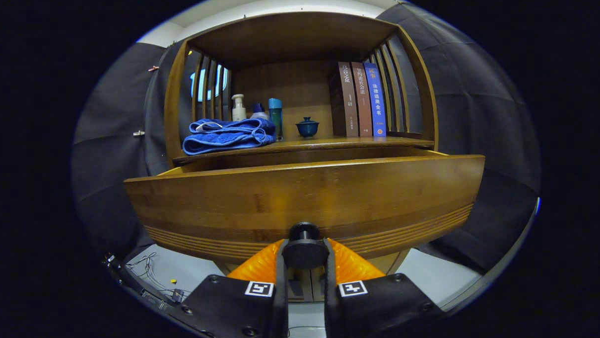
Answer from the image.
How far does the camera sit from the wooden drawer seen at (304, 199), in centimetres?
12.4 centimetres
Nearer to camera: pixel (368, 72), or the small blue-capped bottle seen at (257, 111)?
pixel (368, 72)
Check which of the teal bottle seen at (276, 117) and pixel (351, 84) is farther from the camera.
the teal bottle seen at (276, 117)
I want to know how far the blue lidded cup seen at (307, 126) is from the camera. Give it in centimetres.
55.9 centimetres
What is the depth value of pixel (274, 201), in centimetres?
12.4 centimetres
